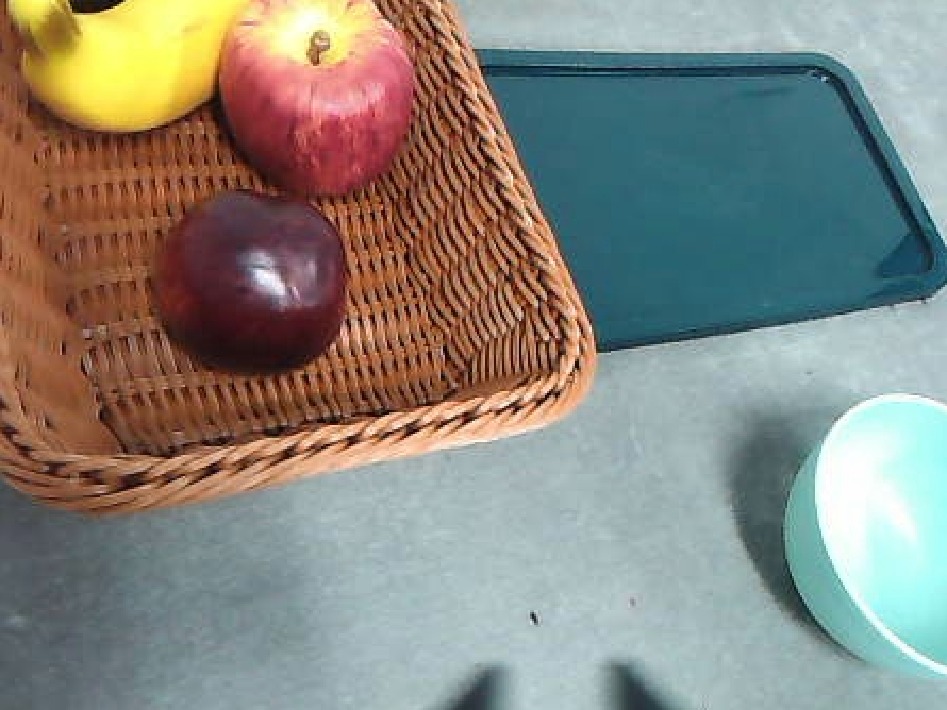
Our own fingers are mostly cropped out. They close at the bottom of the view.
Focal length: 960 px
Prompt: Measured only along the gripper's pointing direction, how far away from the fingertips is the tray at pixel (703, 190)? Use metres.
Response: 0.403 m

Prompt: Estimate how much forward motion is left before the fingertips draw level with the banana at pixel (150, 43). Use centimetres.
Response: 25.5 cm

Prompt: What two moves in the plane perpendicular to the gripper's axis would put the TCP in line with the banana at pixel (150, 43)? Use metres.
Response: left by 0.141 m and up by 0.088 m

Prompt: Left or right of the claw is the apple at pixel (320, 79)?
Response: left

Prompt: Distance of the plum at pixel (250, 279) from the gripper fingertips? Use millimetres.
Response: 222 mm

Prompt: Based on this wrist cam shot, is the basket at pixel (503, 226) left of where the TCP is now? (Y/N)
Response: Y

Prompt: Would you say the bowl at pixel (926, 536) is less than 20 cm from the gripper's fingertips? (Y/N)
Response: N

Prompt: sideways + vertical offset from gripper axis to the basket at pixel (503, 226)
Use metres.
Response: left by 0.022 m and up by 0.026 m

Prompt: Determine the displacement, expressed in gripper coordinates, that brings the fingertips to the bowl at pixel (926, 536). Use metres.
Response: right by 0.172 m, down by 0.123 m and forward by 0.310 m

